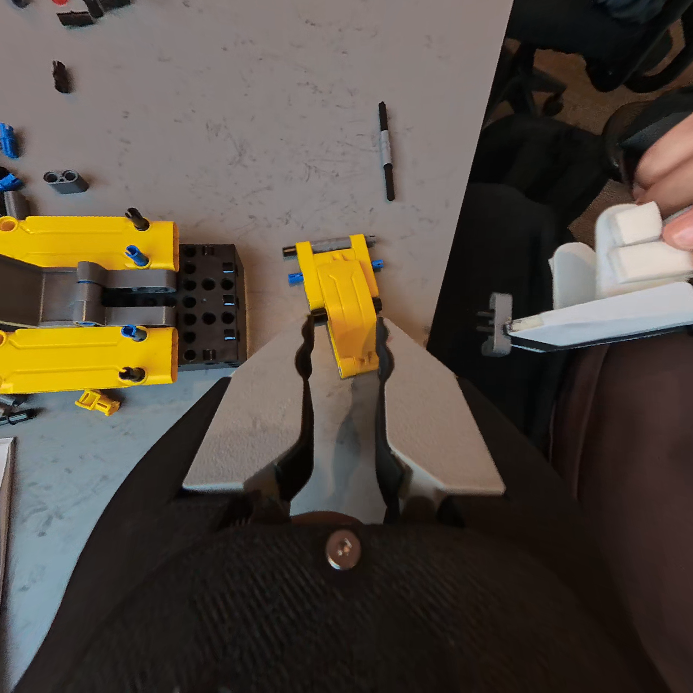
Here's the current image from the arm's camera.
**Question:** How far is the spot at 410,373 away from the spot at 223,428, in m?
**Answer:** 0.059 m

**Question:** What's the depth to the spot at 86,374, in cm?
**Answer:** 11.2 cm

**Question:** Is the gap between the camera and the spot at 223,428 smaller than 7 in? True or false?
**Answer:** true

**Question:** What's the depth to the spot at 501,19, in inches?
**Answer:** 9.0 in

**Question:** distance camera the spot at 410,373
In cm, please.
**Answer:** 9.6 cm

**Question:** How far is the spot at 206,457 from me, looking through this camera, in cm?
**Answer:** 6.9 cm

